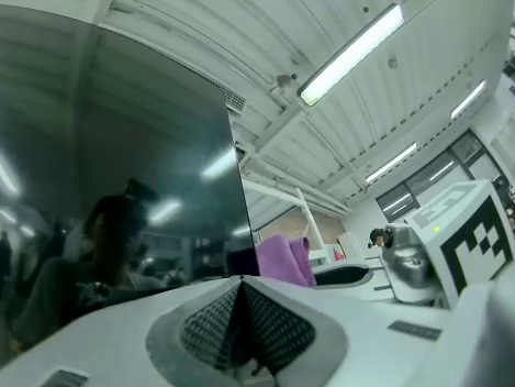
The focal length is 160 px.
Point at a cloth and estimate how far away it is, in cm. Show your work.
Pixel: (283, 257)
Opposite edges: (257, 260), (309, 260)
Size in pixels = 309 - 257 = 52 px
Physical size ≈ 4.7 cm
Depth = focal length * physical size / size in pixels = 160 * 4.7 / 52 = 14.5 cm
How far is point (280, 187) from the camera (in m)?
2.241
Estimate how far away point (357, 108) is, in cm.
177.6
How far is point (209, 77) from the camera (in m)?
1.089
